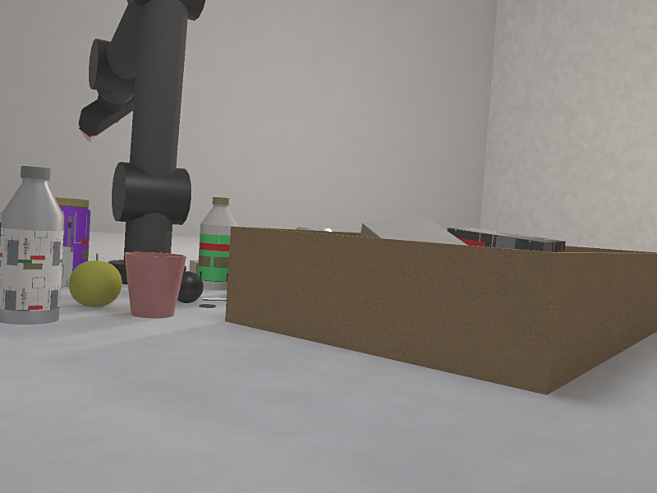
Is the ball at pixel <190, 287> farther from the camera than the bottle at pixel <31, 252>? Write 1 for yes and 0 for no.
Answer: 1
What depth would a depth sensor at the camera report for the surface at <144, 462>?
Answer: ~0.311 m
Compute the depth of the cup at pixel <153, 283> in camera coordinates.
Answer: ~0.722 m
